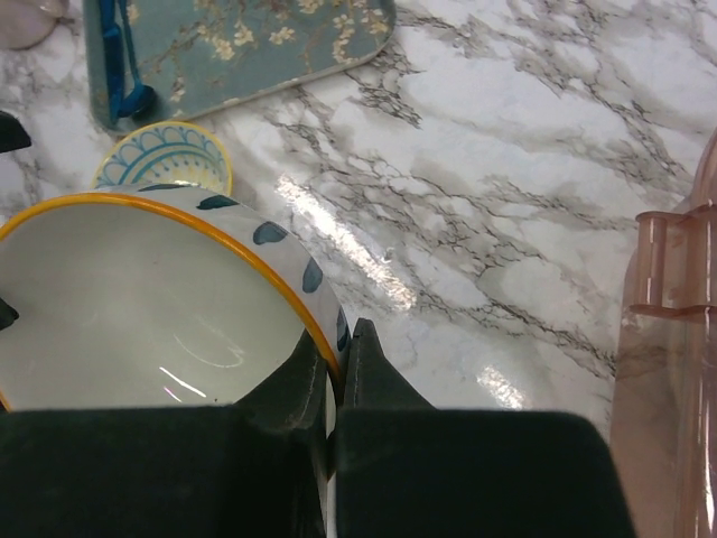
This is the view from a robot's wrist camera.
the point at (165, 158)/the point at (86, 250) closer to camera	point at (86, 250)
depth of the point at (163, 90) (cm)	43.2
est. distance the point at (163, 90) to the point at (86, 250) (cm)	36.2
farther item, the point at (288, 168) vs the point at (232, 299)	point at (288, 168)
